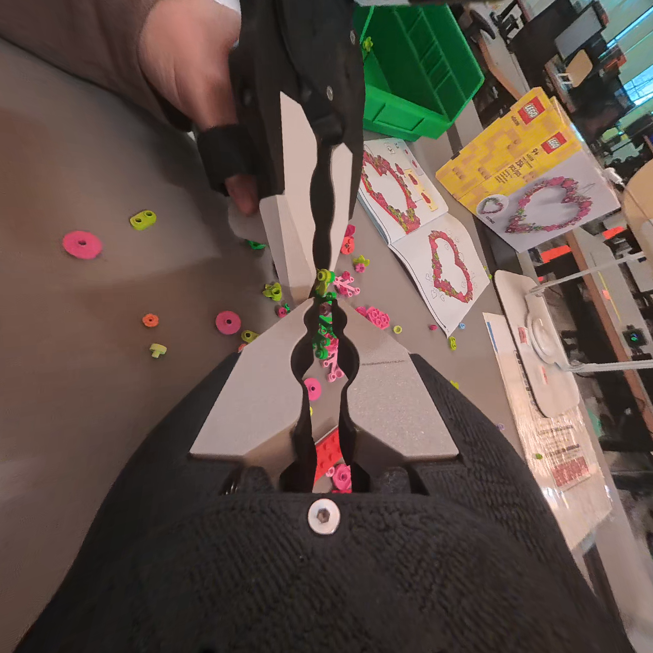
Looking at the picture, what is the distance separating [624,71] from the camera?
4351 millimetres

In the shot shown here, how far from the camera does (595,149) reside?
9.835 ft

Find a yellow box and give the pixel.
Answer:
(512, 159)

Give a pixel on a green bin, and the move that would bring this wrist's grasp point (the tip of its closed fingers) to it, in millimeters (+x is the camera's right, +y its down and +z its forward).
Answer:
[417,70], offset (129, -348, 235)

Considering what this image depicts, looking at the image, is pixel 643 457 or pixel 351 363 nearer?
pixel 351 363

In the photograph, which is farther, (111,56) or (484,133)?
(484,133)

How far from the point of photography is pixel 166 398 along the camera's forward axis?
0.151m

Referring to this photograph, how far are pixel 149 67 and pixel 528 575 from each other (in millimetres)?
235

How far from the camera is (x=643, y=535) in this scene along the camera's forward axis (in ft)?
7.757

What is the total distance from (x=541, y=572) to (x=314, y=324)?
4.07 inches

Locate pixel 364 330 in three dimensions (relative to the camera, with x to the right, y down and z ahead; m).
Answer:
(0.015, 0.002, 0.108)

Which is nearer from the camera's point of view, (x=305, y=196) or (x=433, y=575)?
(x=433, y=575)

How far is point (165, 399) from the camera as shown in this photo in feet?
0.494

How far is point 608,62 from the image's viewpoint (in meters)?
3.815

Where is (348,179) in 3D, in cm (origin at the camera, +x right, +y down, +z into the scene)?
(1.3, -8.8, 16.4)

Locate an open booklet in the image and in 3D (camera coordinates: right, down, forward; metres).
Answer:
(424, 247), at (0.117, -0.095, 0.329)

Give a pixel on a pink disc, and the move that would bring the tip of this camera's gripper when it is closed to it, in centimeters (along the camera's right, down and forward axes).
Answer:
(82,244), offset (-13.4, -3.2, -0.2)

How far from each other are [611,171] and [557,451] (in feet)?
1.145

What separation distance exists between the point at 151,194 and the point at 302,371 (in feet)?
0.543

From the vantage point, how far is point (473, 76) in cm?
34.3

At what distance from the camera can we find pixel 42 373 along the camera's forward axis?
5.04 inches
